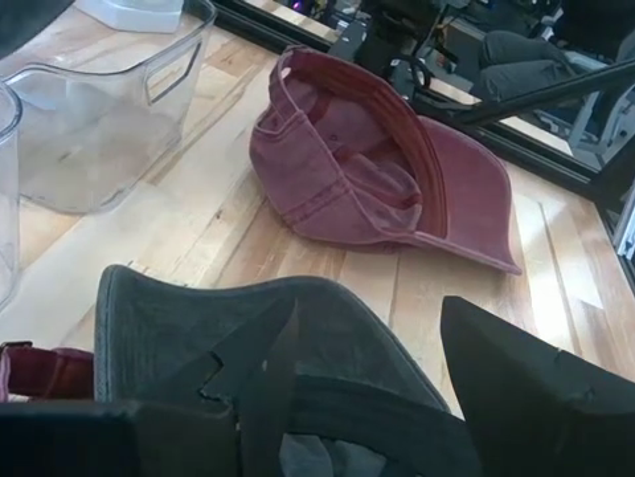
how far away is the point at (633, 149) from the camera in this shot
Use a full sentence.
Looking through the camera, the point at (633, 149) is about 53.5 centimetres away.
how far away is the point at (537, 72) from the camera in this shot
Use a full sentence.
Looking through the camera, the point at (537, 72) is about 183.4 centimetres away.
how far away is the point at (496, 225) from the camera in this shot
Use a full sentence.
Looking through the camera, the point at (496, 225) is about 40.4 centimetres away.
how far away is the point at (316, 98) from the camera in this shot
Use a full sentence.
Looking through the camera, the point at (316, 98) is about 42.0 centimetres away.
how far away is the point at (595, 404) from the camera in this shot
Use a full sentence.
Looking through the camera, the point at (595, 404) is about 5.5 centimetres away.
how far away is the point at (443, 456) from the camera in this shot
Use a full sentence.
Looking through the camera, the point at (443, 456) is about 20.2 centimetres away.
